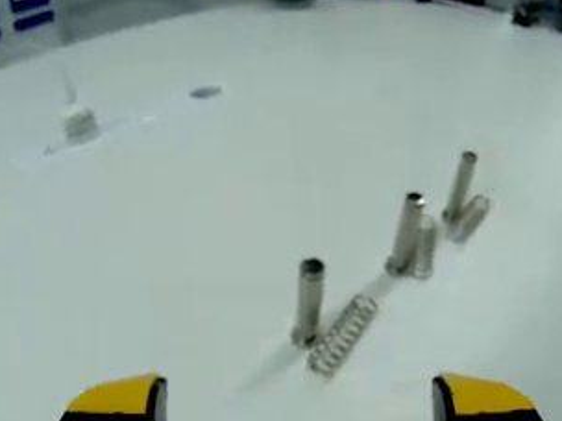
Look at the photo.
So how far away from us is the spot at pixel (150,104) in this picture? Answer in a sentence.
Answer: I'd say 0.462 metres.
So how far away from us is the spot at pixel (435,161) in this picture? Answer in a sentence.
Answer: I'd say 0.353 metres.
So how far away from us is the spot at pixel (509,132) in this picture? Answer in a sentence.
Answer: I'd say 0.413 metres.
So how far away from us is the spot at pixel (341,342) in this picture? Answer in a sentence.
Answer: I'd say 0.204 metres.
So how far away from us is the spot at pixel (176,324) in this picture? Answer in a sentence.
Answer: I'd say 0.215 metres.
